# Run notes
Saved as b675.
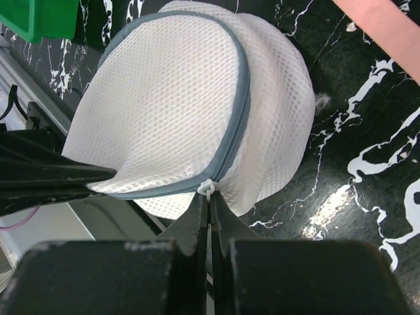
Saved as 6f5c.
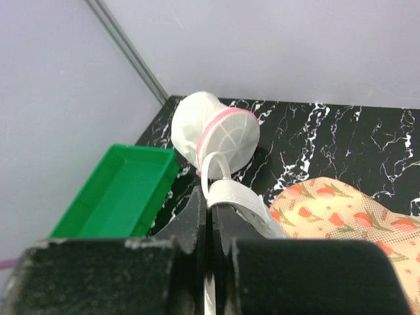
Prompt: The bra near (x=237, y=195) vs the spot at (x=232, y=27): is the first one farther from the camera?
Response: no

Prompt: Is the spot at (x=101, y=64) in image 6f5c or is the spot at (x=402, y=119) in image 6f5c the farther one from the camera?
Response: the spot at (x=101, y=64) in image 6f5c

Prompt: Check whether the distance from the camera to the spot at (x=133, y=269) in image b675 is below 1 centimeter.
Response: no

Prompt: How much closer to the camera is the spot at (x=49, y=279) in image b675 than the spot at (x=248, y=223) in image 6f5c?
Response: 6.1 centimeters

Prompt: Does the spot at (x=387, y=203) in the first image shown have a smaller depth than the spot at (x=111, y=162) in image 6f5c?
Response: yes

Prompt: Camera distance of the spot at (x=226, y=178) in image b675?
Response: 13.2 centimeters

